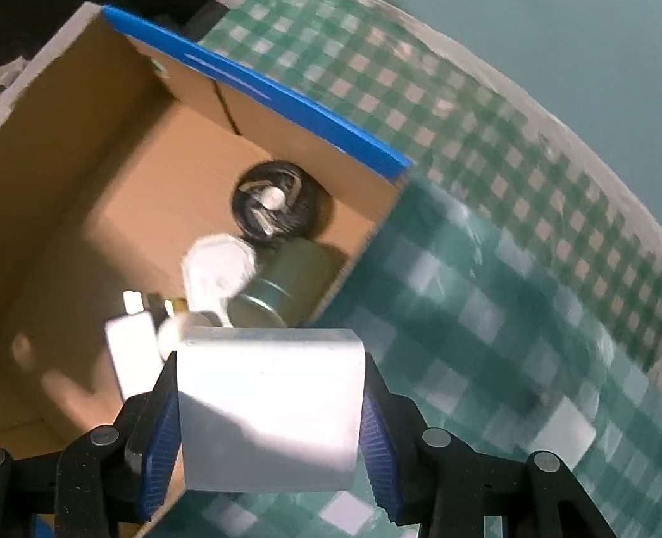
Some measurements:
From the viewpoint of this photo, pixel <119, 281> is 27.0 centimeters away.
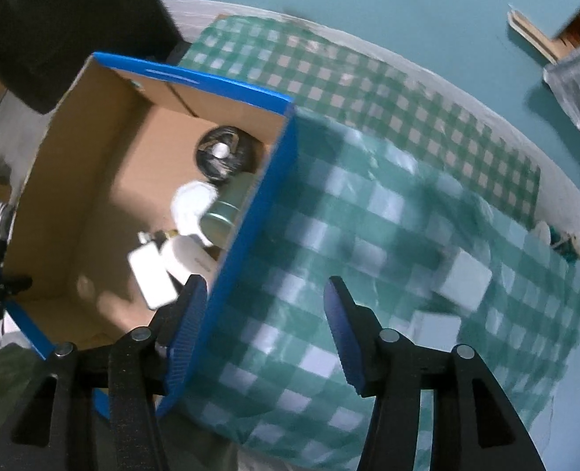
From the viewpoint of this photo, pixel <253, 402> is 26.7 centimeters away.
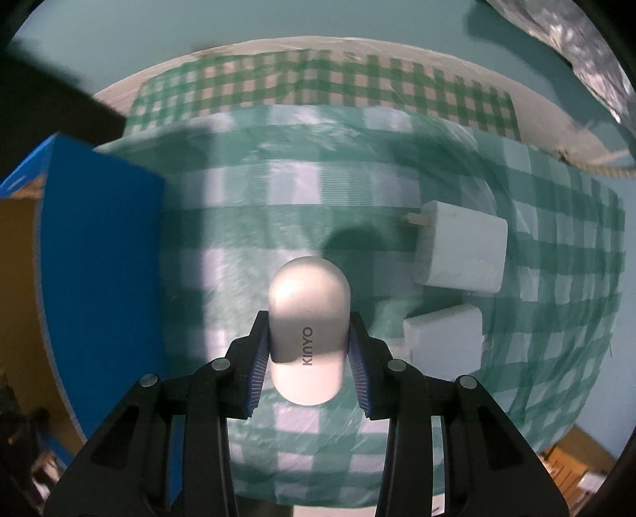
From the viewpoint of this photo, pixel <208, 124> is 16.4 centimeters away.
